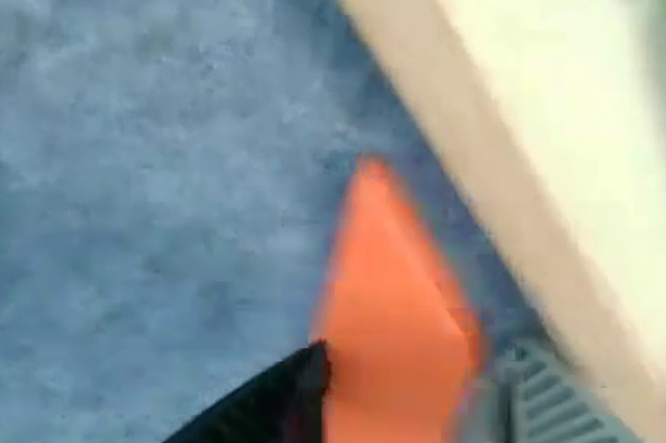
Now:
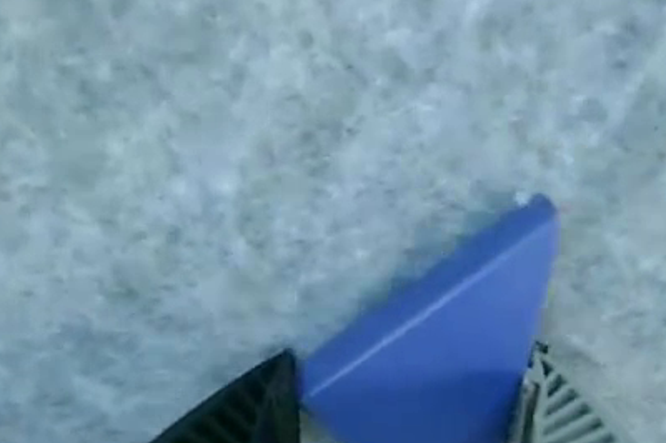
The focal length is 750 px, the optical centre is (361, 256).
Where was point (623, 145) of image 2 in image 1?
out of view
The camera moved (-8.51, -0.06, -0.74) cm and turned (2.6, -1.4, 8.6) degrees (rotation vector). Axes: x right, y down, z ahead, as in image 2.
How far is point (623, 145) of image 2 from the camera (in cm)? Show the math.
Match in image 1: out of view, so can't triangulate
Estimated depth ≈ 10.3 cm
